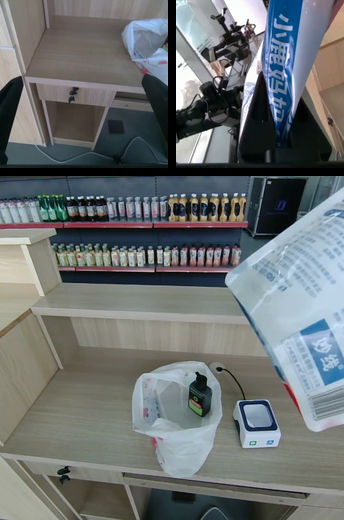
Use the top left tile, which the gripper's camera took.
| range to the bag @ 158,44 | 68.3cm |
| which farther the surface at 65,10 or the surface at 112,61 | the surface at 65,10 |
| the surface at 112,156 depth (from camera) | 103.7cm |
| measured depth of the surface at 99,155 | 103.7cm |
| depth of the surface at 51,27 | 72.7cm |
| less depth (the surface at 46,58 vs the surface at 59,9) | the surface at 46,58 |
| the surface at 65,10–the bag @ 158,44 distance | 47.6cm |
